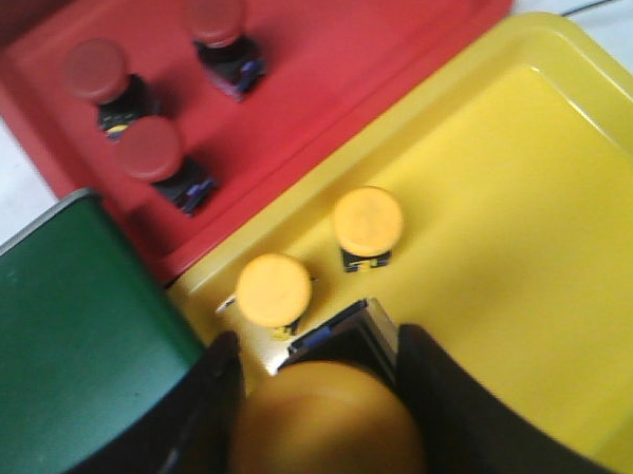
Between point (434, 303) and point (494, 433), the more distant from the lens is point (434, 303).
Point (34, 130) appears at a camera distance of 13 inches.
Looking through the camera, point (458, 448) is about 3 inches away.
The camera is separated from point (347, 35) by 15 inches.
A string stretched from point (264, 376) to point (458, 448) would measure 10 inches.
